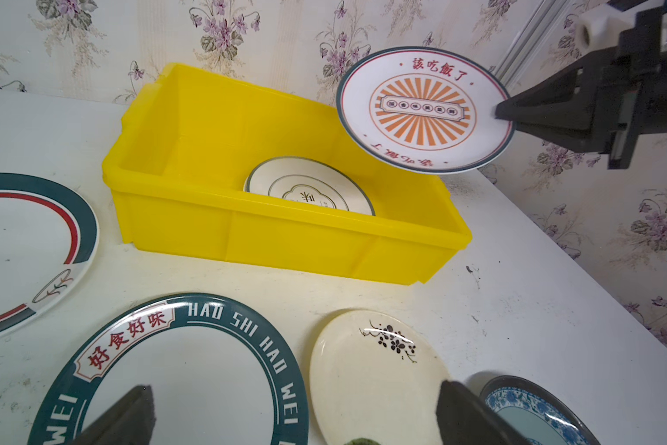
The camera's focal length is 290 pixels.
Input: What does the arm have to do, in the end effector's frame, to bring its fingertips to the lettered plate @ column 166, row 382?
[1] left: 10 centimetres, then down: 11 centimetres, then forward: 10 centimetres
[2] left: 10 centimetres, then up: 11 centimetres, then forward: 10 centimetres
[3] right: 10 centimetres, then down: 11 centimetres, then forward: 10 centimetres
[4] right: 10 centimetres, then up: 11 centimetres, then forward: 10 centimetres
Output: 1
